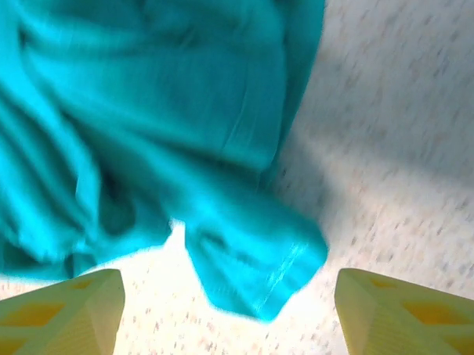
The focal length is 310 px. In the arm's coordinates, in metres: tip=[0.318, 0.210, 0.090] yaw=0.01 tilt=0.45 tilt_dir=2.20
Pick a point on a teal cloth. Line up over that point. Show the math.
Teal cloth: at (137, 101)
Spot straight below the gripper: (251, 245)
Error right in the picture ≈ -0.038 m
Error up in the picture ≈ 0.058 m
Picture right, in the arm's axes = (cos(yaw), sin(yaw)) = (cos(0.01), sin(0.01)) = (1.000, 0.010)
Picture up, in the arm's axes = (-sin(yaw), cos(yaw)) = (-0.010, 1.000)
Move = error right * picture right + error up * picture up = -0.038 * (1.000, 0.010) + 0.058 * (-0.010, 1.000) = (-0.039, 0.058) m
Goal = tip + move = (0.318, 0.210) + (-0.039, 0.058) = (0.279, 0.268) m
Distance to move = sqrt((-0.039)^2 + 0.058^2) = 0.070 m
Lined up already (within 0.02 m)? 0.070 >= 0.02, so no
